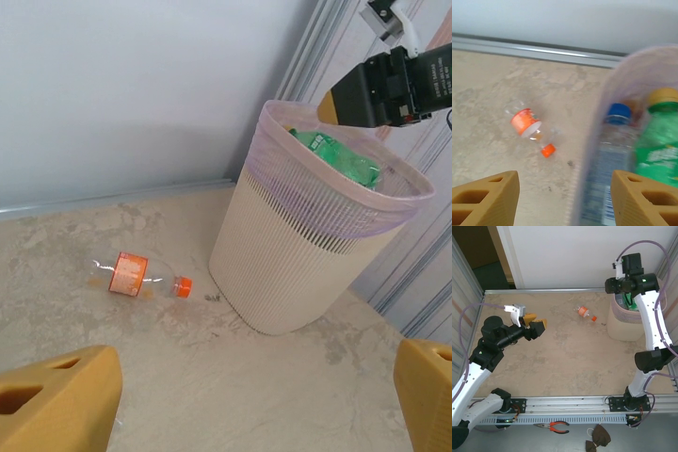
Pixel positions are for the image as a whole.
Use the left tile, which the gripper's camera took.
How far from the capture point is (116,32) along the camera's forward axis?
60.9 cm

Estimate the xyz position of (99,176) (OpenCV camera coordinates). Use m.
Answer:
(-0.263, -0.103, 0.784)

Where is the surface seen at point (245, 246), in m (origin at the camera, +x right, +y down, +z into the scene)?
(0.030, 0.031, 0.558)

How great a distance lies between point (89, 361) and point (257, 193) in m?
0.448

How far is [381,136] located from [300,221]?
41.1 centimetres

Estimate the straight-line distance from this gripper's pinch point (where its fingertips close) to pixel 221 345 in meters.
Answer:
0.475

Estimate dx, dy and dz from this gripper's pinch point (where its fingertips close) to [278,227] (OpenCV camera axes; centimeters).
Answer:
(6.4, -3.2, 40.3)

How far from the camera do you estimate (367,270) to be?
825 millimetres

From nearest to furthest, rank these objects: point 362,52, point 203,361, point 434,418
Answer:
1. point 434,418
2. point 203,361
3. point 362,52

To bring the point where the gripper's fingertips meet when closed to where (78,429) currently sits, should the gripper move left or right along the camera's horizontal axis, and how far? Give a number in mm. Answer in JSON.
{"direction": "left", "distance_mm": 37}

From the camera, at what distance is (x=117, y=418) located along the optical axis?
417 mm

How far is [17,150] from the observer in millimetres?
640

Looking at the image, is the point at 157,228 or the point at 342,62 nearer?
the point at 157,228

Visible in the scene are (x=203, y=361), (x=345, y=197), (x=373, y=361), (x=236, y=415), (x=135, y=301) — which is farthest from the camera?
(x=373, y=361)

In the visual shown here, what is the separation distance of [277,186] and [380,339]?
1.337ft

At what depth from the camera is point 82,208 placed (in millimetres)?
674

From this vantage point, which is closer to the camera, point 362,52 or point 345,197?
point 345,197

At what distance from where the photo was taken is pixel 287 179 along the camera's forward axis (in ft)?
1.541

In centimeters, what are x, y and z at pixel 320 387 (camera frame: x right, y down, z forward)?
(14.4, 24.5, 54.8)

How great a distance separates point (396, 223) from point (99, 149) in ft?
1.854

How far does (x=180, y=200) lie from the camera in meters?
0.814

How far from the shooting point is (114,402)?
94 mm

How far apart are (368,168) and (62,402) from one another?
18.59 inches

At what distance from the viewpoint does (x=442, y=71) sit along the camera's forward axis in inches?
12.17

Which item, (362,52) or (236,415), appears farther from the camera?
(362,52)

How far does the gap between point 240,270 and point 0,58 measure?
462 millimetres

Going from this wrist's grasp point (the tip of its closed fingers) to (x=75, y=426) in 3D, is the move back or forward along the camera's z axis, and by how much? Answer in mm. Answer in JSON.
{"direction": "back", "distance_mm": 18}
